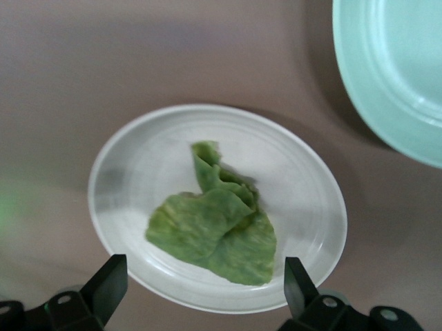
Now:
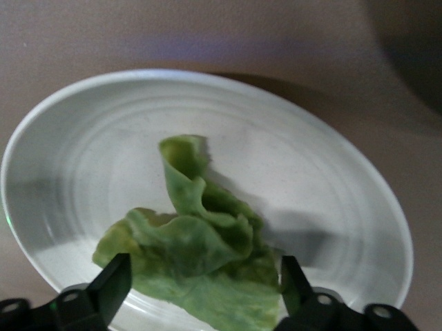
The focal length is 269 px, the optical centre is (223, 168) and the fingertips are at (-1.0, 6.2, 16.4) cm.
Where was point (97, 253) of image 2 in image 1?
[147, 228]
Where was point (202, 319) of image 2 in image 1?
[221, 275]
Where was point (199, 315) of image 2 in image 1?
[220, 271]
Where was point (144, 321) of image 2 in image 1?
[172, 283]
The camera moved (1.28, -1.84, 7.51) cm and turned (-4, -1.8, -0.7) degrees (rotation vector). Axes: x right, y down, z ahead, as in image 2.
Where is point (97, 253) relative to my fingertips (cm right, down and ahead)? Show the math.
In image 1: (147, 228)
Lens distortion: small
Without the rotation = (147, 228) rotated by (4, 1.8, 0.7) degrees = (156, 207)
Parallax in x = 156 − 97 = 59 px
Pixels from centre = 156 − 223 = -67 px
Depth = (focal length × move right − pixels from centre × move ahead) / parallax = (269 × 1.28 − (-67) × 7.51) / 59 = (344.32 − (-503.17)) / 59 = 847.49 / 59 = 14.4 cm
Right of the camera = (x − centre x) × depth / focal length = (97 − 223) × 14.4 / 269 = -6.7 cm
Down from the camera = (y − centre y) × depth / focal length = (253 − 168) × 14.4 / 269 = 4.6 cm
Offset = (right, down, depth) − fingertips = (-6.7, 4.6, 14.4) − (-1.0, 6.2, 16.4) = (-5.7, -1.6, -2.0) cm
Between the fingers? no
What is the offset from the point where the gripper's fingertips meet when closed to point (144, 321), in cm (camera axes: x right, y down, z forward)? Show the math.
In image 1: (172, 283)
Lens distortion: small
Without the rotation = (172, 283) rotated by (4, 1.8, 0.7) degrees = (181, 260)
Parallax in y = 260 − 321 = -61 px
Pixels from centre = 260 − 168 = 92 px
Depth = (focal length × move down − pixels from centre × move ahead) / parallax = (269 × (-1.84) − 92 × 7.51) / (-61) = (-494.96 − 690.92) / (-61) = -1185.88 / (-61) = 19.4 cm
Right of the camera = (x − centre x) × depth / focal length = (144 − 223) × 19.4 / 269 = -5.7 cm
Down from the camera = (y − centre y) × depth / focal length = (321 − 168) × 19.4 / 269 = 11.0 cm
Offset = (right, down, depth) − fingertips = (-5.7, 11.0, 19.4) − (-1.0, 6.2, 16.4) = (-4.7, 4.8, 3.0) cm
Between the fingers? no
